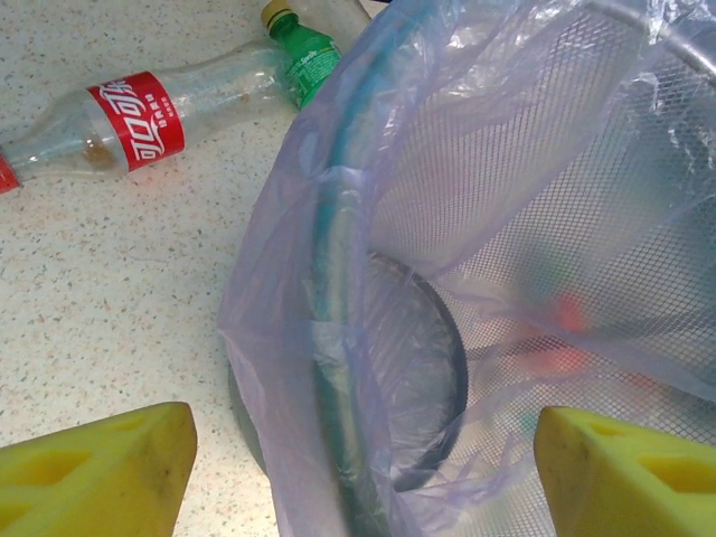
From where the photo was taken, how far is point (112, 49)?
36.5cm

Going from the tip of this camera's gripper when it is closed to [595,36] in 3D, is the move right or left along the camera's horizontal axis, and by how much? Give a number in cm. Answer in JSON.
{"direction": "right", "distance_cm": 9.2}

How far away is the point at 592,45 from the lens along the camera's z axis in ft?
0.57

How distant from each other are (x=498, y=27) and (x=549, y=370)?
262 mm

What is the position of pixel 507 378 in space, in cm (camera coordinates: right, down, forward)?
(12.7, 9.4, 36.8)

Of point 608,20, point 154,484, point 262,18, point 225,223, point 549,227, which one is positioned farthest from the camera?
point 262,18

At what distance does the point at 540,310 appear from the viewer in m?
0.32

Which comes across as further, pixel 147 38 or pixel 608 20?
pixel 147 38

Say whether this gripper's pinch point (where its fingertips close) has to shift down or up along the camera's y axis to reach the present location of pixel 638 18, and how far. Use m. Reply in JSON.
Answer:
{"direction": "up", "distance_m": 0.129}

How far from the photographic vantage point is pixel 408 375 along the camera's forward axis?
39.8 cm

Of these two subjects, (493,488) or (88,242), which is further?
(493,488)

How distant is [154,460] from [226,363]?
0.27 metres

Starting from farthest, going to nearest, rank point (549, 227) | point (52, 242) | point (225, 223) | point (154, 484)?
point (225, 223)
point (52, 242)
point (549, 227)
point (154, 484)

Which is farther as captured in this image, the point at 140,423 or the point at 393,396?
the point at 393,396

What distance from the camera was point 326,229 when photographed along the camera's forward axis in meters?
0.09

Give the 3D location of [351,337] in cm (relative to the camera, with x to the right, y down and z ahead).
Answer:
(-0.1, 1.4, 8.6)

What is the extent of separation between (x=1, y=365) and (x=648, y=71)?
399 millimetres

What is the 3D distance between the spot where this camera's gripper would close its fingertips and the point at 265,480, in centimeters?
27.7

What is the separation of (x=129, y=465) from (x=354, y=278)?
0.167 feet

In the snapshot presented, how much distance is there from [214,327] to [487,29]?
28.3 cm

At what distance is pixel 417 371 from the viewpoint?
403 mm

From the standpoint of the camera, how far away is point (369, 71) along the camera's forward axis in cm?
10.5

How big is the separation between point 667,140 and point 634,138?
0.01 m

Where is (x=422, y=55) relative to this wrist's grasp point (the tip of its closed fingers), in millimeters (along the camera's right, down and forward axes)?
(15, -88, 17)

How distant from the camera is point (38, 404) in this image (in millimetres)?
283

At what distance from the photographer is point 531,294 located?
319 millimetres

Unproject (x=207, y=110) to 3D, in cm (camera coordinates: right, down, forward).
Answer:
(-12.0, -12.6, 34.6)
